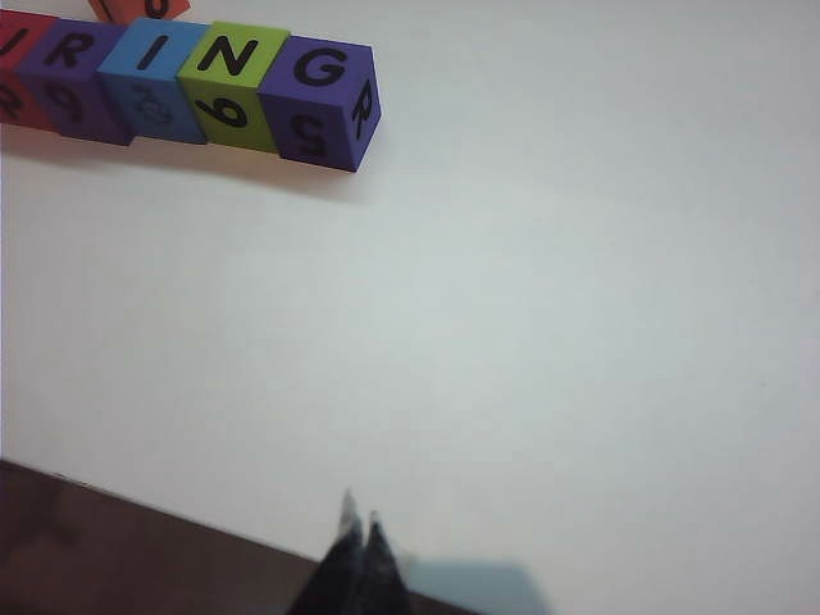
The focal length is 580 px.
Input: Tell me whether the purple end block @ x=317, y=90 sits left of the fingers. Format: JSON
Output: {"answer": true}
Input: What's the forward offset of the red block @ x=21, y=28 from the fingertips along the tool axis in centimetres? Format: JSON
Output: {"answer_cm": 32.7}
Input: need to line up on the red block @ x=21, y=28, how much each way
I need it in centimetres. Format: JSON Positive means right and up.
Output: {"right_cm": -24.3, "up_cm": 4.0}
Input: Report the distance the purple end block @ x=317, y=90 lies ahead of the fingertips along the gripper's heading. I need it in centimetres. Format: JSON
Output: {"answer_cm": 26.7}
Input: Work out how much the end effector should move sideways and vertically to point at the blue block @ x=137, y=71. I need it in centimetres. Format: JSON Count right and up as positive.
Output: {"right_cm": -15.5, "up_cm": 2.2}
